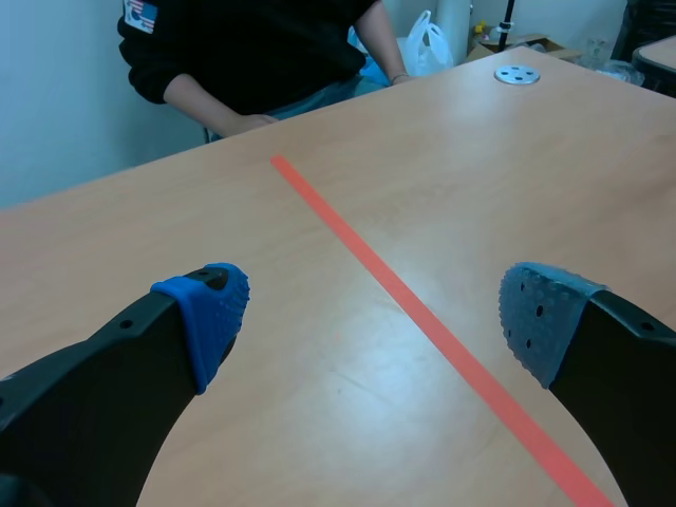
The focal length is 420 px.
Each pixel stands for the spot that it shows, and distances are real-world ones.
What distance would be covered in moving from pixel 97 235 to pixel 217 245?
151mm

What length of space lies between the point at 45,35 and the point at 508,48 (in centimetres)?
203.6

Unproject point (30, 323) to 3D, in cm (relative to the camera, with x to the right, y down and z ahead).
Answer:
(-30.2, 6.0, 39.8)

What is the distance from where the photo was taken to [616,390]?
8.6cm

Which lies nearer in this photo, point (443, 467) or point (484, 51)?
point (443, 467)

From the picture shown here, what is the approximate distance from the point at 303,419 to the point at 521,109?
0.577 m

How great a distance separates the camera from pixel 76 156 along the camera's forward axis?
902 mm

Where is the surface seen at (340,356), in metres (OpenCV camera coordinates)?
(-0.001, 0.081, 0.354)

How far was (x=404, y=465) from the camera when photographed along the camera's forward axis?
0.949ft

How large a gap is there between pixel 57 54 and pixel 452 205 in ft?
2.665

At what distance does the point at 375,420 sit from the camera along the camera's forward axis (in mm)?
313

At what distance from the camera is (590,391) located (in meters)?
0.093

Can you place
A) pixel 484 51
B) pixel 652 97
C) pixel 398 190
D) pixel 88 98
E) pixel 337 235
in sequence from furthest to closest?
1. pixel 484 51
2. pixel 88 98
3. pixel 652 97
4. pixel 398 190
5. pixel 337 235

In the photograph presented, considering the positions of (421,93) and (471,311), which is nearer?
(471,311)

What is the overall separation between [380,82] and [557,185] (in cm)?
69.9

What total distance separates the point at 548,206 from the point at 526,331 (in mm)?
418

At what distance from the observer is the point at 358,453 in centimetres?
29.7

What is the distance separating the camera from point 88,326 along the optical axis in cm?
39.1

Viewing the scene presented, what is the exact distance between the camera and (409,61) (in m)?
2.027

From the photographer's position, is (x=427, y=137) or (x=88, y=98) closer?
(x=427, y=137)

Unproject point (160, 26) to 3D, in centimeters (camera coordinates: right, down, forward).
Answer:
(-34.2, -44.3, 77.5)

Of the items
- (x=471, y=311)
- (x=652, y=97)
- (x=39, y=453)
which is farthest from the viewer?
(x=652, y=97)

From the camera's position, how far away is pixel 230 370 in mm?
350
